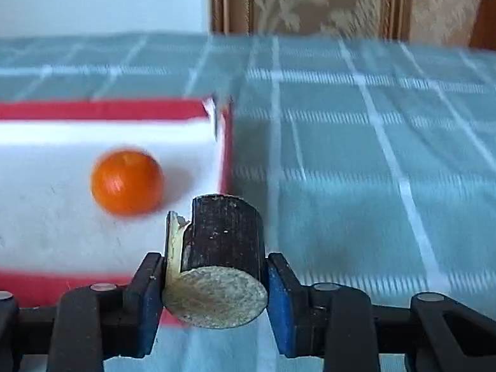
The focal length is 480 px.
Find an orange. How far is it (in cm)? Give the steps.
Pixel: (128, 179)
Endpoints: (91, 182), (163, 182)
Apparent size = 163 − 91 = 72 px
Physical size ≈ 4.4 cm
Depth = focal length × physical size / apparent size = 480 × 4.4 / 72 = 29.3 cm
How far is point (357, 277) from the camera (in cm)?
23.7
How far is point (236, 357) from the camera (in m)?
0.19
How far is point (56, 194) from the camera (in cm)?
30.6
